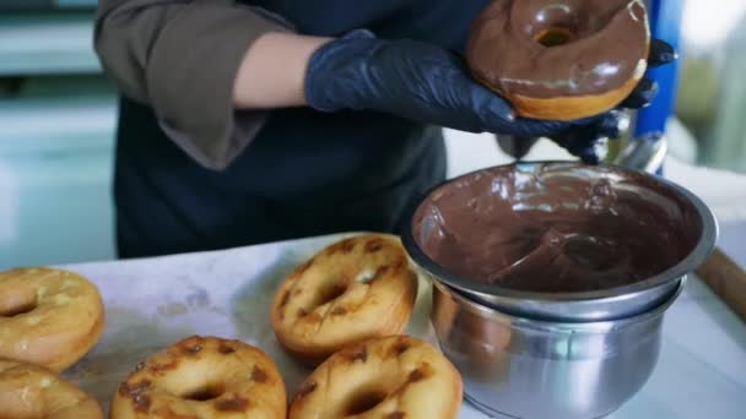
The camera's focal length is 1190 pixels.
### Which is further off, the blue nitrile glove at (x=423, y=88) or the stainless steel bowl at (x=578, y=299)? Answer in a sentence.
Between the blue nitrile glove at (x=423, y=88) and the stainless steel bowl at (x=578, y=299), the object deeper in the scene is the blue nitrile glove.

### Which is further off, the golden brown donut at (x=345, y=297) or the point at (x=395, y=143)? Answer in a sentence.
Between the golden brown donut at (x=345, y=297) and the point at (x=395, y=143), the object deeper in the scene is the point at (x=395, y=143).

### Which is further off, the point at (x=604, y=85) or the point at (x=177, y=49)? Answer in a sentence.
Between the point at (x=604, y=85) and the point at (x=177, y=49), the object deeper in the scene is the point at (x=177, y=49).

### How far off is the point at (x=619, y=243) from whoever took this picture? Answer in a sentence.
From the viewpoint of this photo, the point at (x=619, y=243) is 75.7 cm away.

### The stainless steel bowl at (x=578, y=299) is how far from the blue nitrile glove at (x=423, y=88)? Answer in a sentence.
The actual distance between the blue nitrile glove at (x=423, y=88) and the stainless steel bowl at (x=578, y=299) is close to 18.9 cm.

